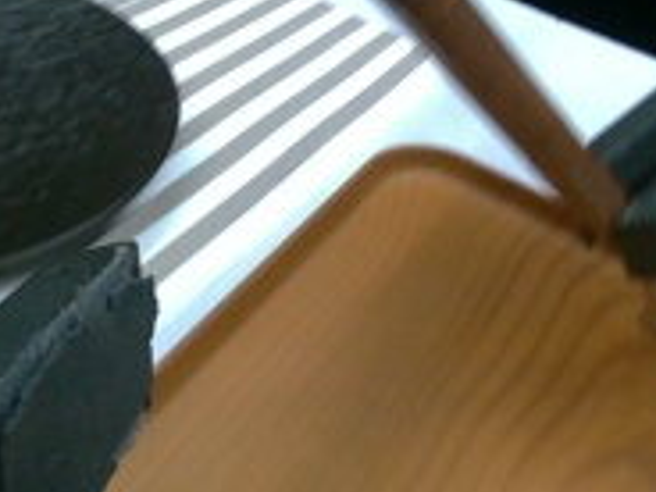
Distance of pixel <69, 429> from the lens?
around 7.7 cm
Please tell me the depth of pixel <561, 155> as seen from the camera.
around 15.5 cm
Is pixel <429, 180> at less than 20 cm from the camera?
no
How far into the scene is pixel <26, 130>, counting from the camera?
around 32.4 cm
Does pixel <340, 205> lie beyond 10 cm of the camera?
yes
Give me the range from the camera to pixel <522, 226>.
around 33.5 cm
Looking at this photo, what's the depth of pixel <333, 443>?
around 24.4 cm
